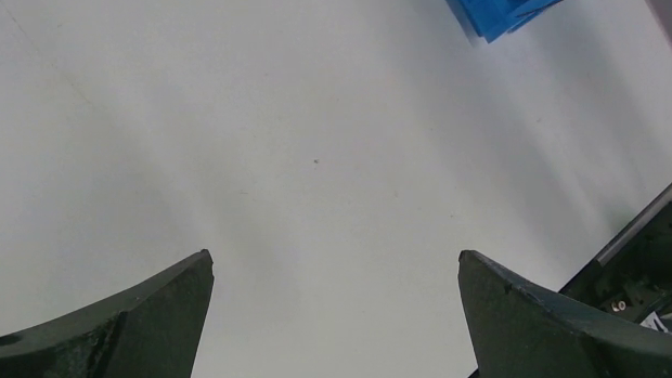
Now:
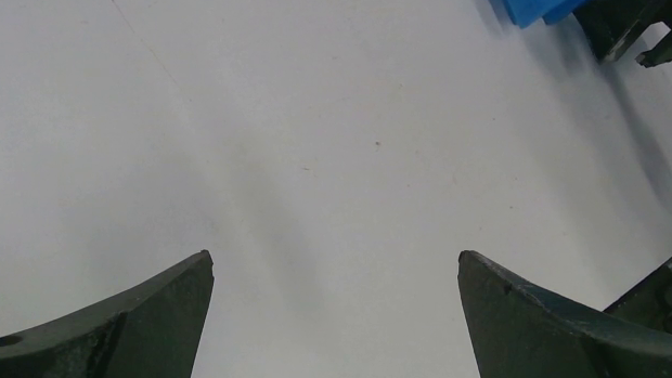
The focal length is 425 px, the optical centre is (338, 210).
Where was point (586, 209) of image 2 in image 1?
[523, 211]
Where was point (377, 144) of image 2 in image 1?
[316, 162]
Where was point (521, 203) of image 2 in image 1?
[462, 210]
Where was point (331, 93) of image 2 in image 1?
[265, 112]
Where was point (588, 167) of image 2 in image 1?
[523, 170]
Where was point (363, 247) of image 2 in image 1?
[307, 268]
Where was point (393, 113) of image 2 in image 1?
[331, 128]
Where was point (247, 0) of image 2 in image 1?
[170, 16]
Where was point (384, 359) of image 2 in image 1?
out of view
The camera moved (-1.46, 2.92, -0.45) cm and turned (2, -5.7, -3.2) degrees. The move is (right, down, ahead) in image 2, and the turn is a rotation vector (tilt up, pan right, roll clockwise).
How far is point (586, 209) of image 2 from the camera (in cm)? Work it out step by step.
In image 1: (523, 211)
Lens distortion: small
Corrected for the turn = (523, 211) rotated by (-2, 5.7, 3.2) degrees = (575, 238)
Disparity in y = 238 - 209 = 29 px
Pixels from centre = 238 - 210 = 28 px
Depth = (focal length * move down - pixels from centre * move ahead) / disparity = (425 * 2.92 - 28 * (-0.45)) / 29 = (1241 - (-12.6)) / 29 = 1253.6 / 29 = 43.2 cm
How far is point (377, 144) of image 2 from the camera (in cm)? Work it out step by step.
In image 1: (316, 162)
Lens distortion: small
Corrected for the turn = (316, 162) rotated by (-2, 5.7, 3.2) degrees = (361, 177)
Disparity in y = 177 - 144 = 33 px
Pixels from centre = 177 - 210 = -33 px
Depth = (focal length * move down - pixels from centre * move ahead) / disparity = (425 * 2.92 - (-33) * (-0.45)) / 33 = (1241 - 14.85) / 33 = 1226.15 / 33 = 37.2 cm
